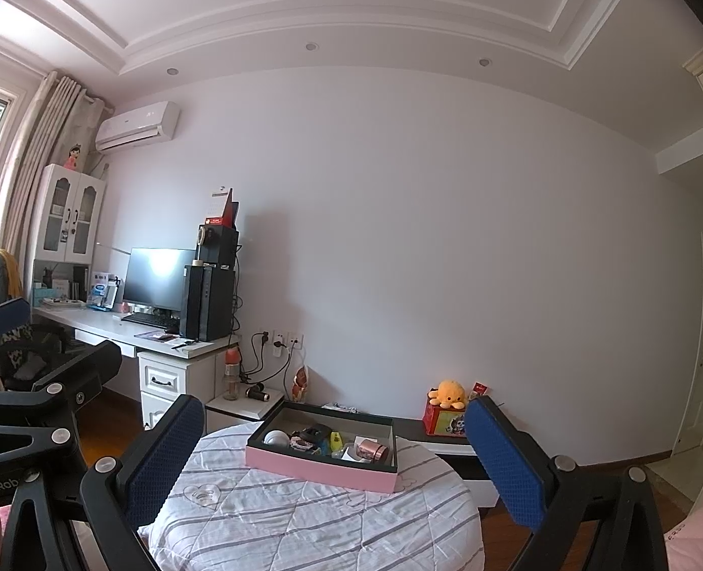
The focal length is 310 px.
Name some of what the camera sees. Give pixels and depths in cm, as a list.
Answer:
- keyboard (148, 321): 155.0 cm
- orange plush octopus (448, 393): 140.5 cm
- red box (444, 422): 138.0 cm
- dark monitor (159, 279): 158.4 cm
- black computer tower (209, 303): 138.2 cm
- air conditioner (138, 126): 167.7 cm

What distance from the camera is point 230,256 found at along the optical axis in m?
1.570

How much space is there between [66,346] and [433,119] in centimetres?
290.7

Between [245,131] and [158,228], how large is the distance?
86.7 cm

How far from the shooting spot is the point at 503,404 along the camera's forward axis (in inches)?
61.35

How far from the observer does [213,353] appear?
4.537ft

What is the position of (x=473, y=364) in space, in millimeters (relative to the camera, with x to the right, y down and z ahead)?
(675, 424, 1588)

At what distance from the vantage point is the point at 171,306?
1.566 meters

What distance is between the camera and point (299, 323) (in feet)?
5.468

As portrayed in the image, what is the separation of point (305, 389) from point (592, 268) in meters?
1.922

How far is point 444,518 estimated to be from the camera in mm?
386

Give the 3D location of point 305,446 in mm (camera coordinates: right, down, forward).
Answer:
(-88, 320, 557)

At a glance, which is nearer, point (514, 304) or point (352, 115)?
point (514, 304)

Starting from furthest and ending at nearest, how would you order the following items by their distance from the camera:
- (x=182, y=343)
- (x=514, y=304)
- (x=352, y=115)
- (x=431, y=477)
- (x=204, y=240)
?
(x=352, y=115)
(x=514, y=304)
(x=204, y=240)
(x=182, y=343)
(x=431, y=477)

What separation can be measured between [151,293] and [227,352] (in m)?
0.679

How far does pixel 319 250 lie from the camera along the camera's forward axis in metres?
1.686

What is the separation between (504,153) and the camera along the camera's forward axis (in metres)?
1.645

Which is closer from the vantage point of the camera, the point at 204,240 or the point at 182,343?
the point at 182,343
